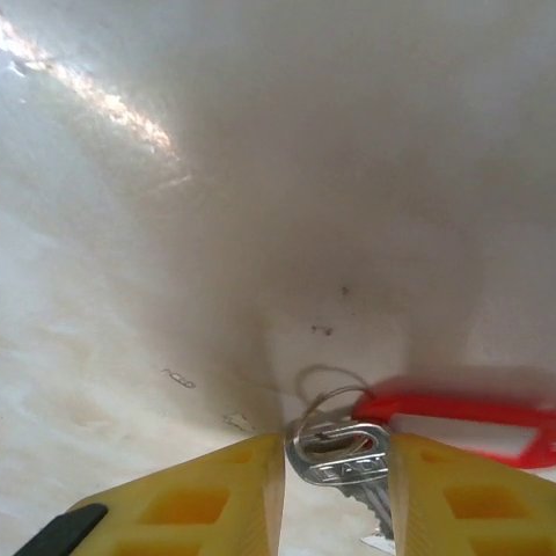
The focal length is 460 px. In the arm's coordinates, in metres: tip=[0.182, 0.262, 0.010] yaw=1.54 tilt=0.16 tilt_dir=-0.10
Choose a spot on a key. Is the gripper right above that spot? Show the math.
Key: at (337, 454)
Spot straight below the gripper: (338, 441)
Error right in the image ≈ 0.000 m
Error up in the image ≈ -0.005 m
Image right, in the arm's axes = (cos(yaw), sin(yaw)) = (cos(1.54), sin(1.54)) = (0.031, 1.000)
Image up, in the arm's axes = (-sin(yaw), cos(yaw)) = (-1.000, 0.031)
Move = error right · image right + error up · image up = 0.000 · (0.031, 1.000) + (-0.005) · (-1.000, 0.031) = (0.005, 0.000) m
Goal = tip + move = (0.182, 0.262) + (0.005, 0.000) = (0.187, 0.262) m
Distance to move = √(0.005² + 0.000²) = 0.005 m
Lined up (within 0.02 m)? 0.005 < 0.02, so yes
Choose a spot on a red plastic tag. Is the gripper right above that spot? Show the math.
Red plastic tag: at (474, 426)
Spot straight below the gripper: (338, 441)
Error right in the image ≈ 0.029 m
Error up in the image ≈ 0.003 m
Image right, in the arm's axes = (cos(yaw), sin(yaw)) = (cos(1.54), sin(1.54)) = (0.031, 1.000)
Image up, in the arm's axes = (-sin(yaw), cos(yaw)) = (-1.000, 0.031)
Move = error right · image right + error up · image up = 0.029 · (0.031, 1.000) + 0.003 · (-1.000, 0.031) = (-0.002, 0.029) m
Goal = tip + move = (0.182, 0.262) + (-0.002, 0.029) = (0.180, 0.291) m
Distance to move = √((-0.002)² + 0.029²) = 0.029 m
Lined up (within 0.02 m)? 0.029 ≥ 0.02, so no
